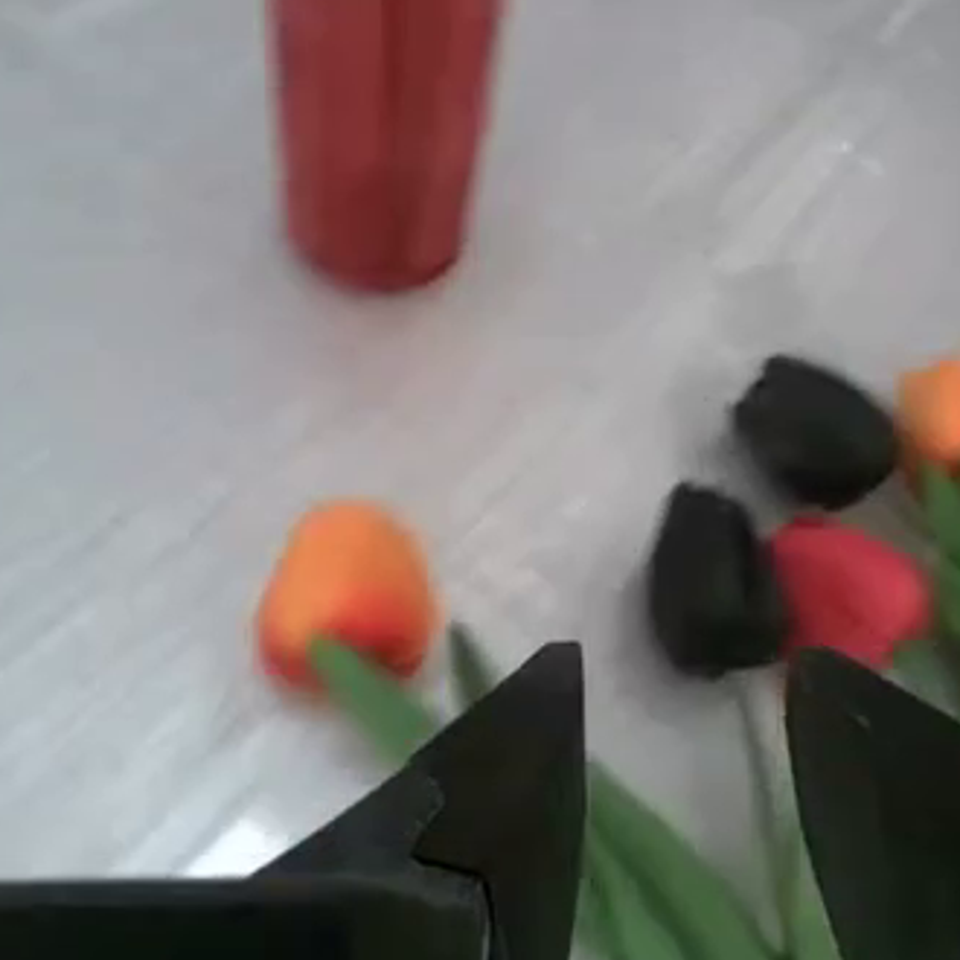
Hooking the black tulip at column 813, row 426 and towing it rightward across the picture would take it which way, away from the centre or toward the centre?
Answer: away from the centre
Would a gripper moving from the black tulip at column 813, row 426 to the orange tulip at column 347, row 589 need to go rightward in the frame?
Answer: no
